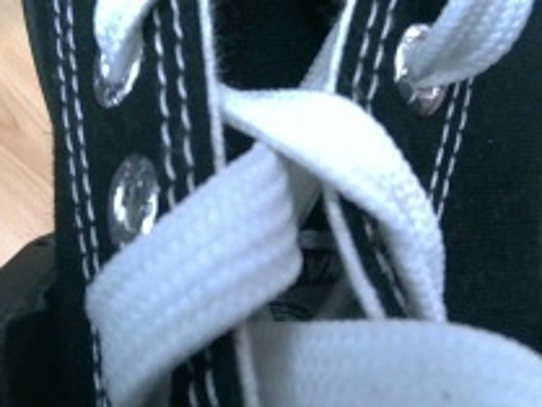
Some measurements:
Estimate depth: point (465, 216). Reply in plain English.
Depth: 7.7 centimetres.
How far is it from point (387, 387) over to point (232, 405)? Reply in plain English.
About 1.4 centimetres.
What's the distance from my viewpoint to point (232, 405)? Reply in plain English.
Looks like 4.9 centimetres.
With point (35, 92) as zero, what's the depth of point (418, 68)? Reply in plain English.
Approximately -26.9 centimetres.
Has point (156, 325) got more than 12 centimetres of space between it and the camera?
No
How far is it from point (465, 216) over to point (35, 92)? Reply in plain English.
Approximately 31.2 centimetres.
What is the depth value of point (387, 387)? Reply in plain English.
I'd say 4.9 centimetres.
